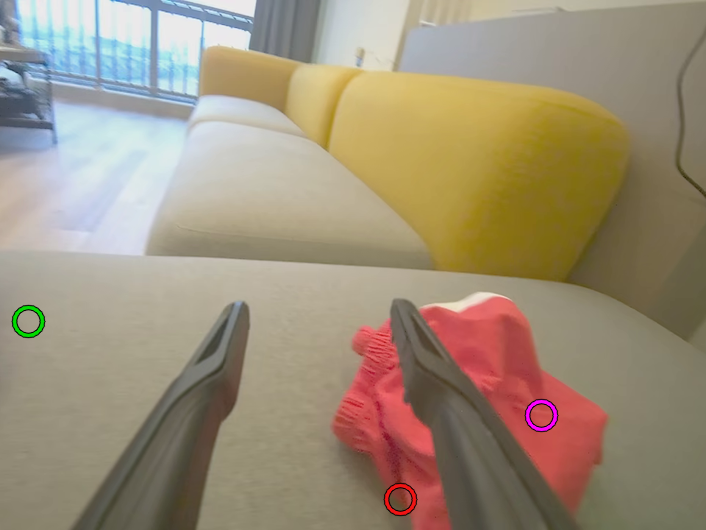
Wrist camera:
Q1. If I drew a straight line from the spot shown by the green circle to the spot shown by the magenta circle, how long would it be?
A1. Roughly 388 mm.

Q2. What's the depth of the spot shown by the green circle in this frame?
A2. The camera is 262 mm from the spot shown by the green circle.

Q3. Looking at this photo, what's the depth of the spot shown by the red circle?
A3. The depth is 216 mm.

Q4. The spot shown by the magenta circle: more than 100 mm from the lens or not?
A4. yep

